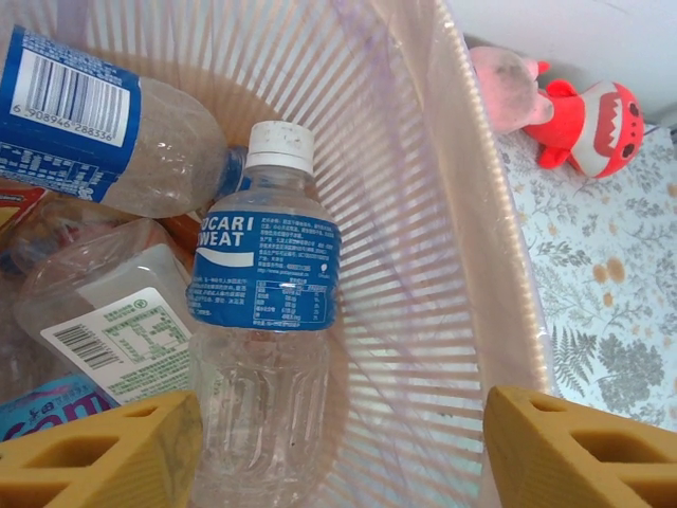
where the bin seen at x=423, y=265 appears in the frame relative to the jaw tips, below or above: above
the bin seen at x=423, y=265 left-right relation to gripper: right
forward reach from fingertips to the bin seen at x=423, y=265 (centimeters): 6.4
